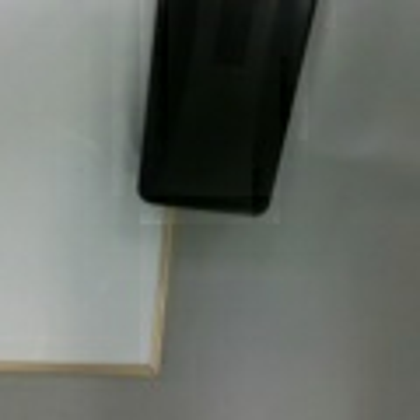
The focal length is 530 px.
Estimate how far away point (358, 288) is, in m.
0.26
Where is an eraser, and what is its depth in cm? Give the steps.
Pixel: (222, 106)
Endpoints: (148, 93), (287, 108)
Apparent span = sqrt((287 - 148)**2 + (108 - 93)**2) = 140 px
Physical span ~ 4.7 cm
Distance from the camera = focal length * physical span / apparent span = 530 * 4.7 / 140 = 17.8 cm
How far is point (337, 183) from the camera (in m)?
0.24
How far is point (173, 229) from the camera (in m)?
0.23
